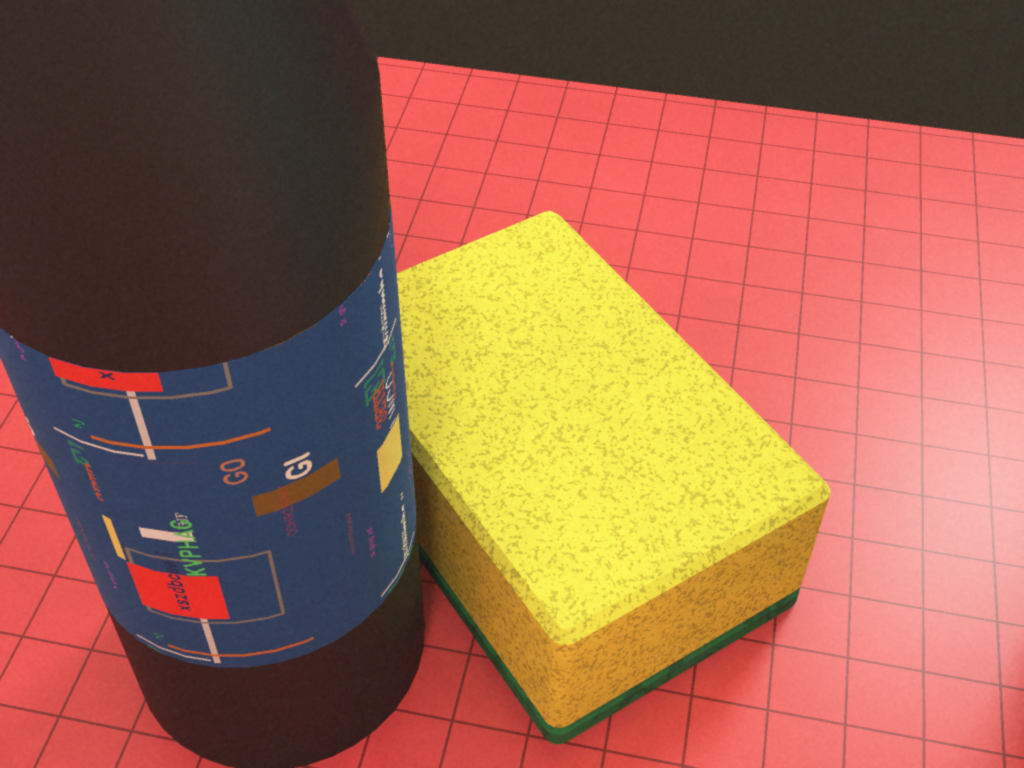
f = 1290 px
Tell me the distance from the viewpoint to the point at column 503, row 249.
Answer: 292 millimetres.
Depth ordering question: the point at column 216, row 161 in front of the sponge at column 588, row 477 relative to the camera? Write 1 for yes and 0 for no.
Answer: 1
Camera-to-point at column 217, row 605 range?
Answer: 207 millimetres.
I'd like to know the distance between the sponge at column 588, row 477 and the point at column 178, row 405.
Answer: 99 millimetres.
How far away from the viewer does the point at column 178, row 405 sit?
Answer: 170 millimetres.
